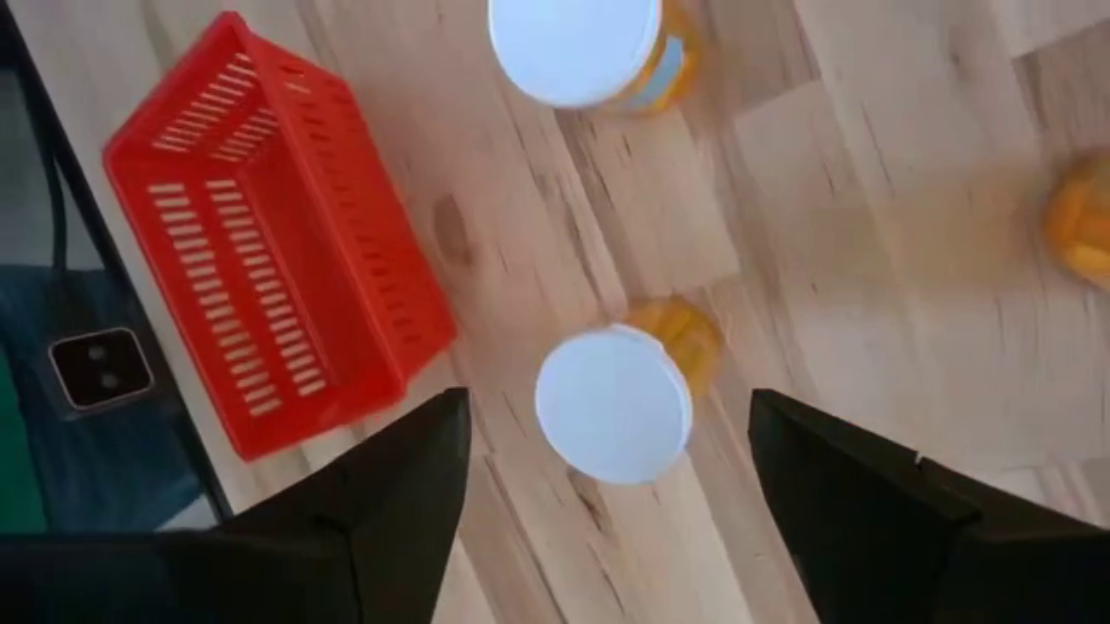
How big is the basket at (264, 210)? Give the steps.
Real span: about 15.0 cm
Edges: (191, 49), (358, 419)
Span in the image = sqrt((358 - 191)^2 + (419 - 49)^2) = 406 px
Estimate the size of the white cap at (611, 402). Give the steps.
Real span: about 4.4 cm
Edges: (567, 342), (662, 470)
Span in the image = sqrt((662 - 567)^2 + (470 - 342)^2) = 159 px
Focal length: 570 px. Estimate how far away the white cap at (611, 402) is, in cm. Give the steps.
Distance = focal length * real span / span in the image = 570 * 4.4 / 159 = 15.8 cm
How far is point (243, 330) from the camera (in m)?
0.266
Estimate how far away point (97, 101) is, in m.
0.333
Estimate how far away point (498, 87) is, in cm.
22.2
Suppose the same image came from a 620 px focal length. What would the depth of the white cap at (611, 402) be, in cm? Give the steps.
Distance = focal length * real span / span in the image = 620 * 4.4 / 159 = 17.2 cm
